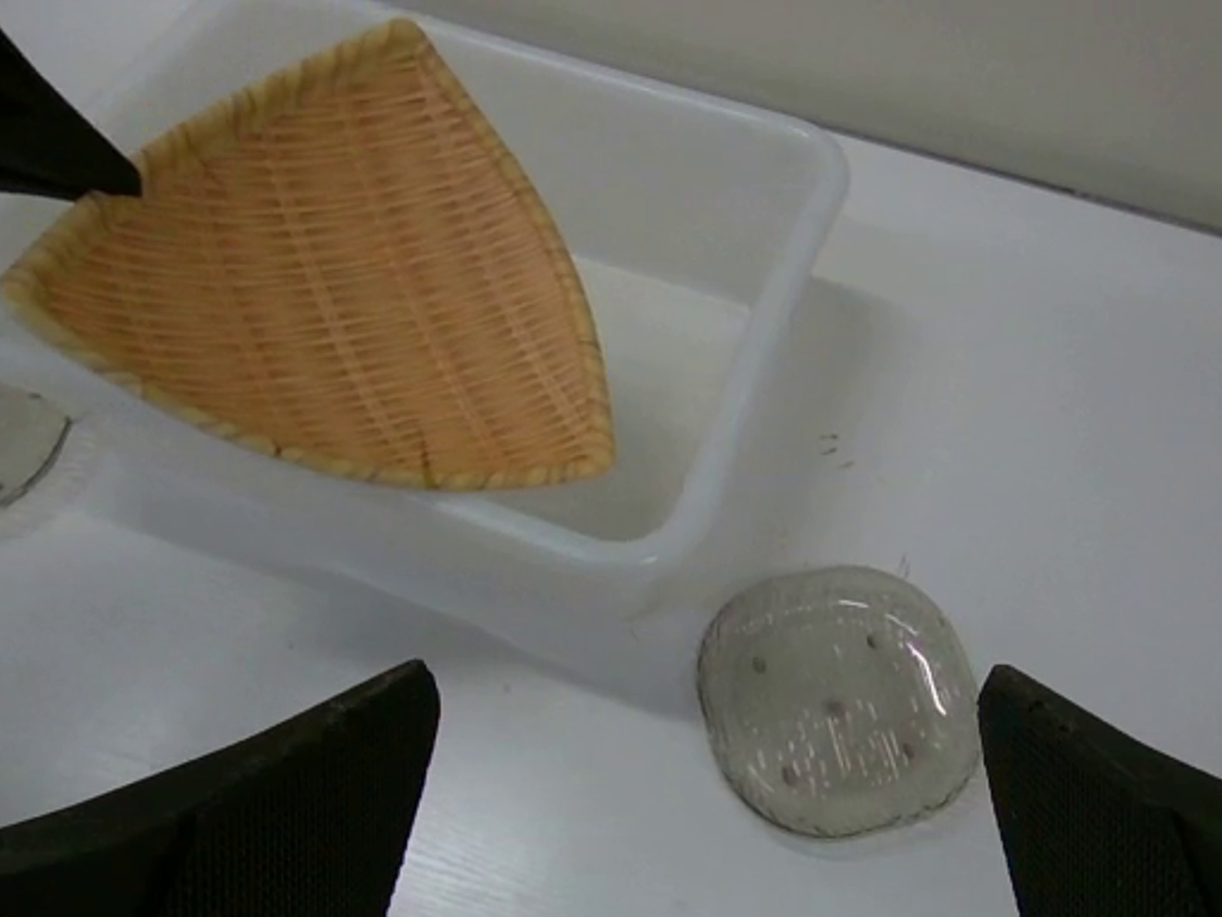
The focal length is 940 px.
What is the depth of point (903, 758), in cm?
48.5
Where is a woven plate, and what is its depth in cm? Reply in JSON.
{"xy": [337, 284], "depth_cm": 39.2}
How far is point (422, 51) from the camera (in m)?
0.418
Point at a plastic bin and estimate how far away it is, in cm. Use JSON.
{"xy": [691, 201], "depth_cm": 58.2}
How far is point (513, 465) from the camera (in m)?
0.405
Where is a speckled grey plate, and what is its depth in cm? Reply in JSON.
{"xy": [834, 675], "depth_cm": 50.4}
